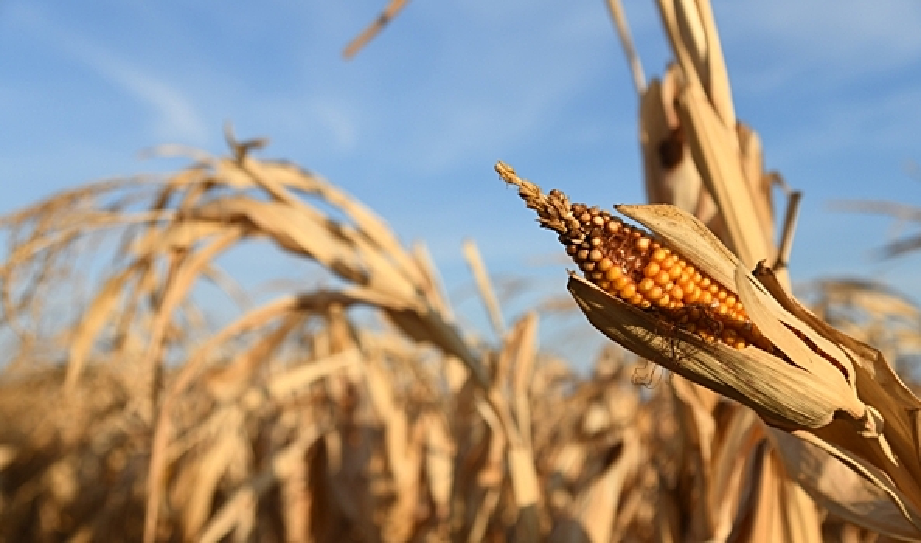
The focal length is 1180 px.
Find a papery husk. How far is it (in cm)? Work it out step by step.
Pixel: (715, 363)
Opposite edges: (569, 289), (833, 416)
Span in the image = √((833 - 569)² + (416 - 289)²) = 293 px
True span ≈ 13.4 cm
Distance from the camera = focal length × true span / span in the image = 1180 × 13.4 / 293 = 54.0 cm
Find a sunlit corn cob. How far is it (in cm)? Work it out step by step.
Pixel: (640, 269)
Opposite edges: (497, 169), (771, 349)
Span in the image = √((771 - 497)² + (349 - 169)²) = 328 px
True span ≈ 14.3 cm
Distance from the camera = focal length × true span / span in the image = 1180 × 14.3 / 328 = 51.4 cm
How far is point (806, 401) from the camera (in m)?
0.54
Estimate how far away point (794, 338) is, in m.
0.54
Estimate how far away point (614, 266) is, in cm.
50.5
